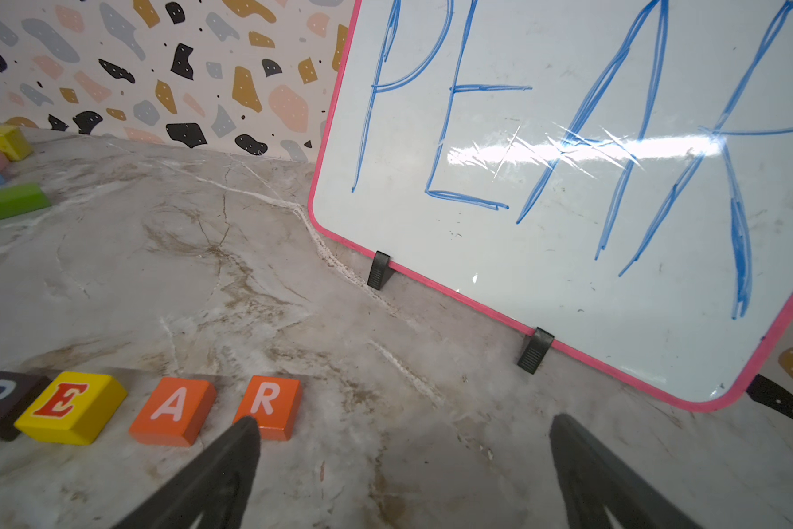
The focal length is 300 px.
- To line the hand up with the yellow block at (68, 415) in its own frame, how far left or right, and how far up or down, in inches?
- It's 7.0 in left and 2.0 in down.
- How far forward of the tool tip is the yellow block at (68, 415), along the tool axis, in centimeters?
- Approx. 4.3 cm.
